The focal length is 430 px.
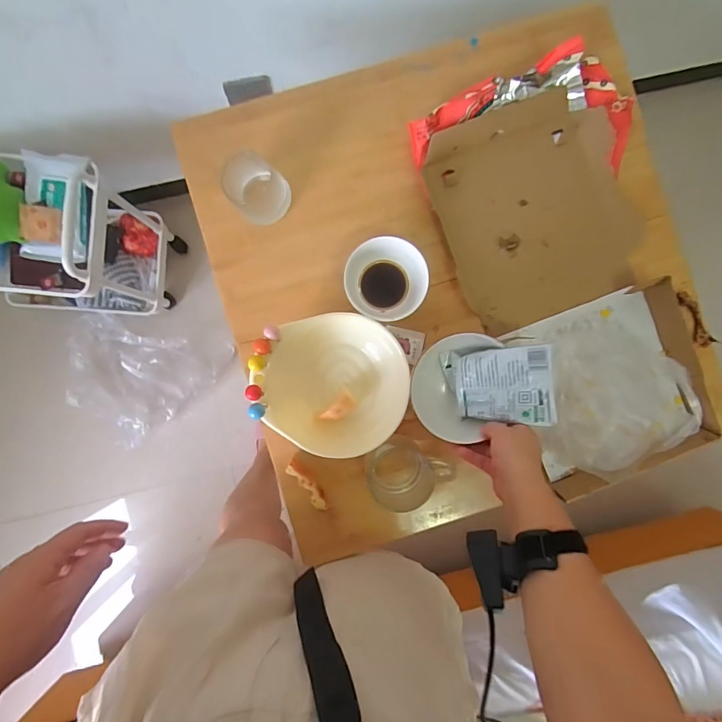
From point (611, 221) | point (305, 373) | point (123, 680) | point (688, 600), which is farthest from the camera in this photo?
point (688, 600)

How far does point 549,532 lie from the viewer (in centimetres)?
38.9

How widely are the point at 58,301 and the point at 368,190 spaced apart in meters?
0.874

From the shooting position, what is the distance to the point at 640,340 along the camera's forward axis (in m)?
0.624

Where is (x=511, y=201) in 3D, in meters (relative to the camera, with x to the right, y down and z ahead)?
(0.221, -0.235, 0.627)

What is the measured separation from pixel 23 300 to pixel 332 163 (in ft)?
2.978

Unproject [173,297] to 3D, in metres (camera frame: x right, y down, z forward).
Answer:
(-0.515, -0.175, 1.173)

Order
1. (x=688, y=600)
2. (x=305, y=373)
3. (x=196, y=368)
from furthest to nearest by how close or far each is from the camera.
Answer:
(x=196, y=368) → (x=688, y=600) → (x=305, y=373)

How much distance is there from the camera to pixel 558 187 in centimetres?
62.3

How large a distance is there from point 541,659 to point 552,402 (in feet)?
0.858

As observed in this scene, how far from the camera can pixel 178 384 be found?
3.856ft

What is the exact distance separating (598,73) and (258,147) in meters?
0.515

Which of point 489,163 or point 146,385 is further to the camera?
point 146,385

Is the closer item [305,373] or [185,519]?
[305,373]

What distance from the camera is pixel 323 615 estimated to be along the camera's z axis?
43.4 cm

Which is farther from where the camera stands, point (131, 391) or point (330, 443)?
point (131, 391)

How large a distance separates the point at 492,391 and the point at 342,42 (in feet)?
2.529

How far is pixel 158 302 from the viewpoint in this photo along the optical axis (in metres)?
1.078

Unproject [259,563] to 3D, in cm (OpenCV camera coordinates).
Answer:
(-13.6, 27.2, 57.2)

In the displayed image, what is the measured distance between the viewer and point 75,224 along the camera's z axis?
30.73 inches

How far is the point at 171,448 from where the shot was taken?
3.896 feet

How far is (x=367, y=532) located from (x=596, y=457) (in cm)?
32.3

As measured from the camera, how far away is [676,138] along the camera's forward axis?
169.5 cm
